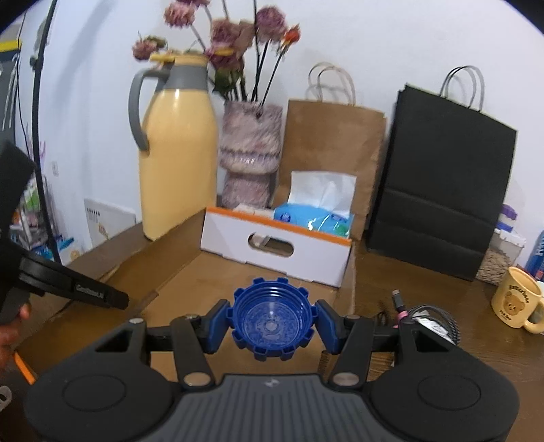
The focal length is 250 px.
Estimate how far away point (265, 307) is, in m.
0.134
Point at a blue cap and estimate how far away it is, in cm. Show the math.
Location: (271, 317)
Edge pixels: (228, 319), (315, 318)
Size in pixels = √((315 - 228)² + (319 - 318)²) = 87 px
Physical size ≈ 4.3 cm
Distance = focal length × physical size / size in pixels = 250 × 4.3 / 87 = 12.4 cm
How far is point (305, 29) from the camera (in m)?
0.417
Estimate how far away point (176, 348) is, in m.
0.072
